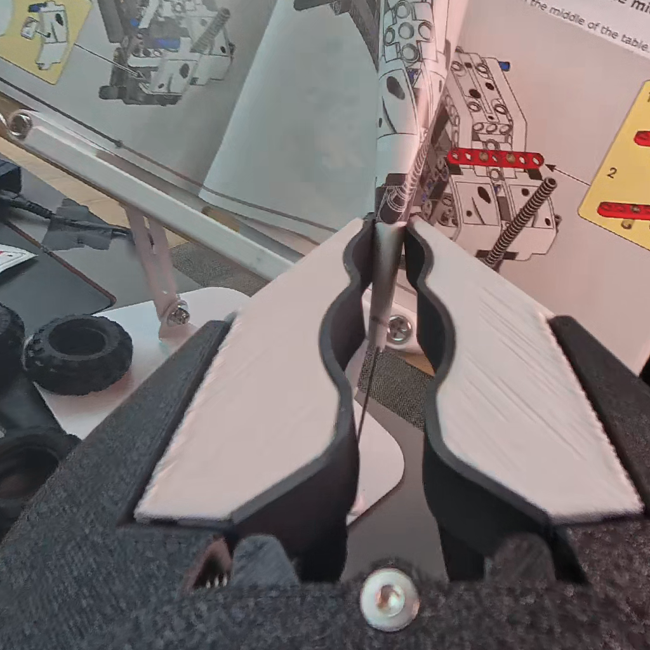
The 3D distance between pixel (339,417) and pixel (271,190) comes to 15.4 centimetres.
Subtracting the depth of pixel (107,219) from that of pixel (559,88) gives -33.3 centimetres.
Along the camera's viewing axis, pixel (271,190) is 21.4 centimetres out.
